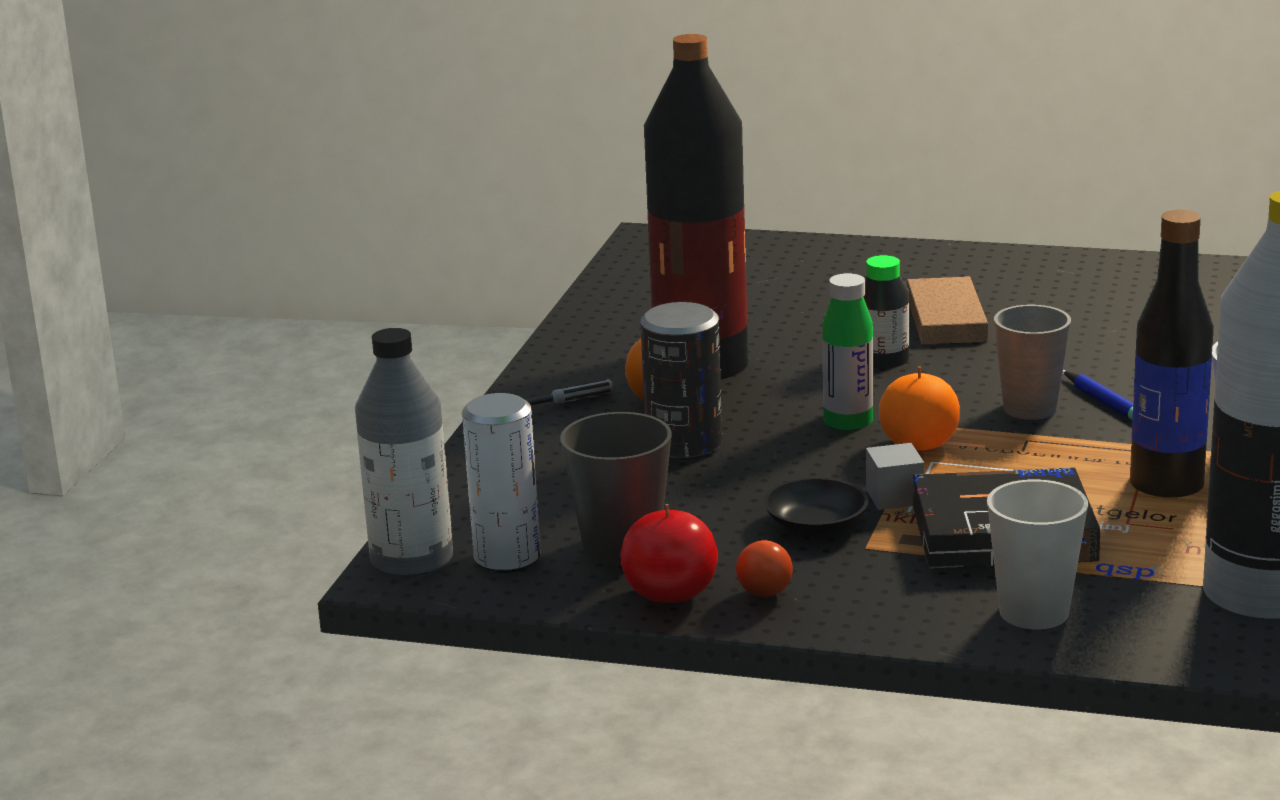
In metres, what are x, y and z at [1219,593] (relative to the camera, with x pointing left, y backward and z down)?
(-0.429, -1.761, 0.143)

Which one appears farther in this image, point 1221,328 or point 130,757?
point 130,757

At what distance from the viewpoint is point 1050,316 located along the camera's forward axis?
6.838 feet

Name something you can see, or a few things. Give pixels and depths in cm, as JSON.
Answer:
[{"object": "ball", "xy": [764, 568], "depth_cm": 178.2}, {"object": "cup", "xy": [1031, 358], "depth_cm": 204.5}]

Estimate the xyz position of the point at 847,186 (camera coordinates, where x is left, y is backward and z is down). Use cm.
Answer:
(-38.2, -437.6, -39.3)

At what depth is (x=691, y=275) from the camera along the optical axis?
7.013 ft

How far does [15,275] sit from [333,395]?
0.703 m

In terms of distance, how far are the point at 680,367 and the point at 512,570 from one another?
249 mm

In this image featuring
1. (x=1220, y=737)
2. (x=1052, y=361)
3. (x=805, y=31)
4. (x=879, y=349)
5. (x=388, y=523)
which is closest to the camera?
(x=388, y=523)

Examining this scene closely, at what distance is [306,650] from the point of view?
3.521 m

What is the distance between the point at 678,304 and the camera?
2029 millimetres

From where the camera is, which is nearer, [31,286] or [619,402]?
[619,402]

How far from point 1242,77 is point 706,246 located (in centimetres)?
229.2

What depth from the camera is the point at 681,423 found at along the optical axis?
6.604ft

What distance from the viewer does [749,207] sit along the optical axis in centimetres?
443.1

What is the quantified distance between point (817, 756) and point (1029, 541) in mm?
1543

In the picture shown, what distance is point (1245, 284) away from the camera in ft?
5.480

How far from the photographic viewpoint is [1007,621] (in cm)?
175.7
